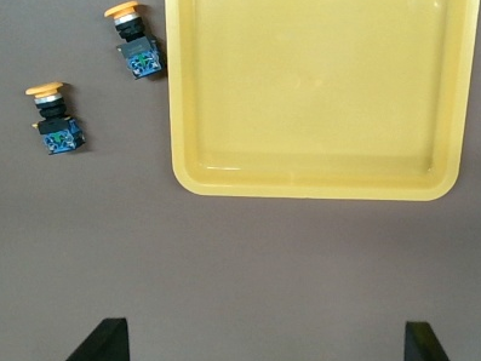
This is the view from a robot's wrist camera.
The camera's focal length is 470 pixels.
* **the yellow tray at [319, 75] L-R distance from jaws:** 0.033 metres right.
* **the yellow tray at [319, 75] up/down from approach axis (gripper frame):** 0.114 metres up.
* **axial distance tip to the yellow tray at [319, 75]:** 0.395 metres.
